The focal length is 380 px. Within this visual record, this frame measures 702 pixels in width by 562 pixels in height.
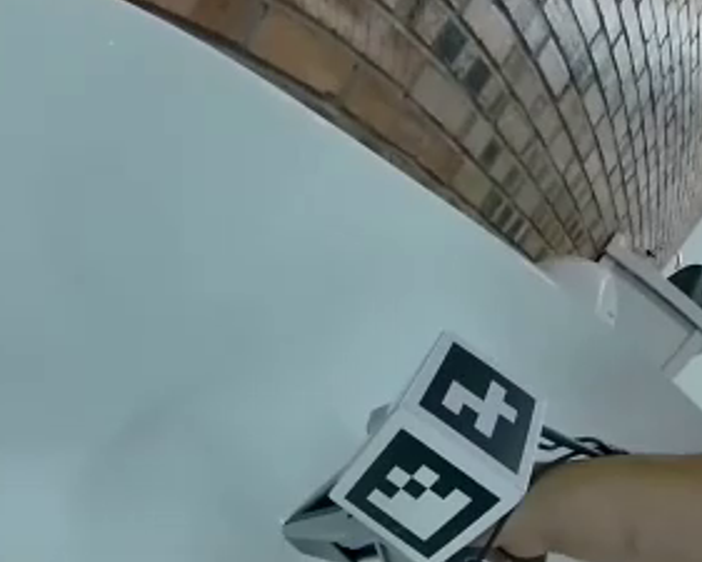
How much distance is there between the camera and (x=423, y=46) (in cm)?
45.3

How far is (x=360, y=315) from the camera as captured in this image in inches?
17.72

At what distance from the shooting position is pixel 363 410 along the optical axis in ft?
1.40

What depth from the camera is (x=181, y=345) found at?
33.3 cm

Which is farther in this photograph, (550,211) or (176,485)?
(550,211)

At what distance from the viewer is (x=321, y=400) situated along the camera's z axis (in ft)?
1.34

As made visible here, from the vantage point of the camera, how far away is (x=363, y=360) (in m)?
0.45

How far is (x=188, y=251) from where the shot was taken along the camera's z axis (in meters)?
0.32

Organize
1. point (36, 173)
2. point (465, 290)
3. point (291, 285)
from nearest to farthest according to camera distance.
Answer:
point (36, 173)
point (291, 285)
point (465, 290)

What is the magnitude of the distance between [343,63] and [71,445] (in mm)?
479

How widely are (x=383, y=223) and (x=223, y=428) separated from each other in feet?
0.94

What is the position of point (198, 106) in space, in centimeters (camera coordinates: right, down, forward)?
(-11.7, -14.6, 28.8)

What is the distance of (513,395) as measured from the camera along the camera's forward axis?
16.0cm

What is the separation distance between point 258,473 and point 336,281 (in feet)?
0.75

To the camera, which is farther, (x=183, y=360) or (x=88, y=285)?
(x=183, y=360)

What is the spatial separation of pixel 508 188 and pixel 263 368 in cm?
59.8

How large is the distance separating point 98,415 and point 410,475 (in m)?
0.30

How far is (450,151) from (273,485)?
1.750 ft

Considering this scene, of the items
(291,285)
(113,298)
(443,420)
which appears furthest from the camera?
(291,285)

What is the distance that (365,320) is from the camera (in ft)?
1.49

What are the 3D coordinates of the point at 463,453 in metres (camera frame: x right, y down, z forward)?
(0.043, 0.061, 0.126)

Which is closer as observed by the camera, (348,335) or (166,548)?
(166,548)

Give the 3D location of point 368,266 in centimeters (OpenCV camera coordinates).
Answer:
(2.0, -1.8, 44.4)
